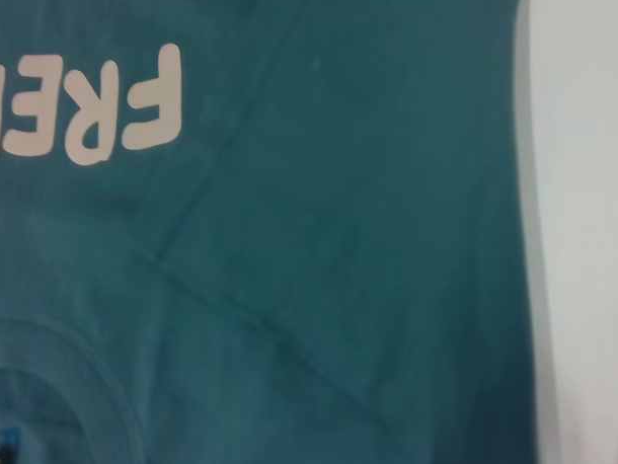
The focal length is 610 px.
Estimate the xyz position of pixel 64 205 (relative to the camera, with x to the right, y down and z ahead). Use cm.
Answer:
(-12.4, -1.4, 31.5)

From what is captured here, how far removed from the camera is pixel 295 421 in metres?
0.24

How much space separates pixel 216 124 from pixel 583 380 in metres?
0.18

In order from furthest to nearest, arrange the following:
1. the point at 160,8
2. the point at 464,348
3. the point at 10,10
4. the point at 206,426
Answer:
the point at 10,10
the point at 160,8
the point at 206,426
the point at 464,348

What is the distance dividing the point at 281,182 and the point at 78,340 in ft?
0.41

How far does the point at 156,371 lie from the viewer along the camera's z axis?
27.4 centimetres

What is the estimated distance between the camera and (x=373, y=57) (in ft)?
0.84

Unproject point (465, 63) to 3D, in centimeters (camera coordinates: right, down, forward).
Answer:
(6.1, -6.6, 24.1)

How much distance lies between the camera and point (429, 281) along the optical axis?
9.17 inches

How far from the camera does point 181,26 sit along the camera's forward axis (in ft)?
0.98

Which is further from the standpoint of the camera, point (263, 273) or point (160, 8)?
point (160, 8)

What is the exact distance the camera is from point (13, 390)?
309 mm

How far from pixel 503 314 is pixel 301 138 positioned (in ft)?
0.36

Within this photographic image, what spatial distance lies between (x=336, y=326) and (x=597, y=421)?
9.7 centimetres

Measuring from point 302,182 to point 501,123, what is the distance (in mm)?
83

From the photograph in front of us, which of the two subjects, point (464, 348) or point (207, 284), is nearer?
point (464, 348)

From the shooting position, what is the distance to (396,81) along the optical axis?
25.1 centimetres

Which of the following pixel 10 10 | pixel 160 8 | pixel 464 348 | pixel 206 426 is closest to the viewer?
pixel 464 348

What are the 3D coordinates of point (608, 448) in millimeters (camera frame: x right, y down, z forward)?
(100, 72, 206)

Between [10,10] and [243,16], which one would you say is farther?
[10,10]

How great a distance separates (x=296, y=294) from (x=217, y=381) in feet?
0.17

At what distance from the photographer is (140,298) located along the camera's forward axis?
0.933 feet

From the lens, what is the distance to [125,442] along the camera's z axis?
0.28 meters
